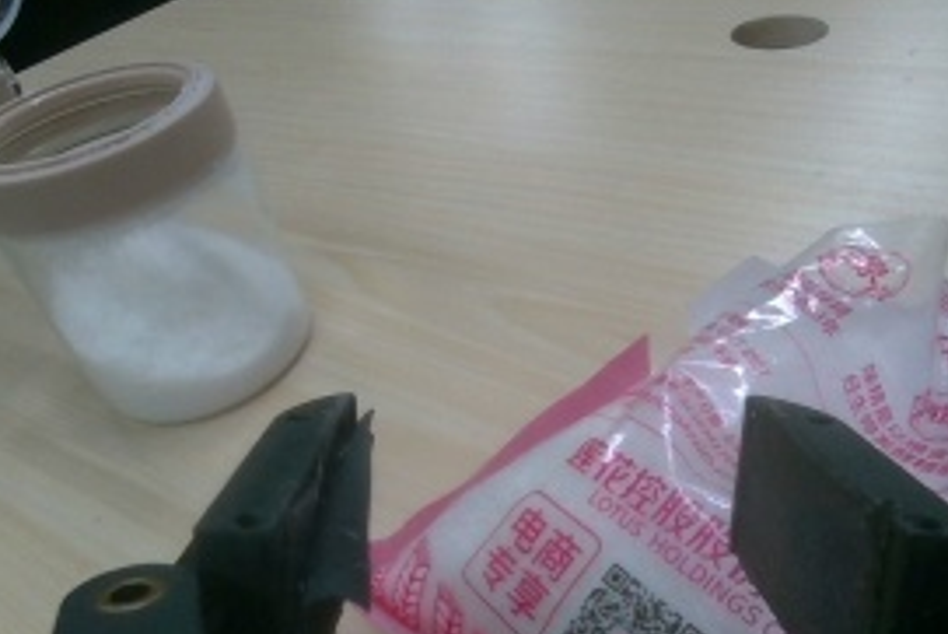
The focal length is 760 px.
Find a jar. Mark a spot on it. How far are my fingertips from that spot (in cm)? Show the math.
Where the fingertips would meet: at (537, 454), depth ≈ 11.2 cm
Jar: at (99, 176), depth ≈ 19.1 cm
Ahead = object depth - fingertip depth = 19.1 - 11.2 = 7.9 cm
Right of the fingertips ≈ -10.4 cm
Down from the fingertips ≈ -6.4 cm
Straight-line distance = √(ahead² + right² + down²) = √(7.9² + (-10.4)² + (-6.4)²) = 14.5 cm
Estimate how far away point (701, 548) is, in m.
0.126
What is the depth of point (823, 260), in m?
0.176
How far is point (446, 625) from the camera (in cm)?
15.6
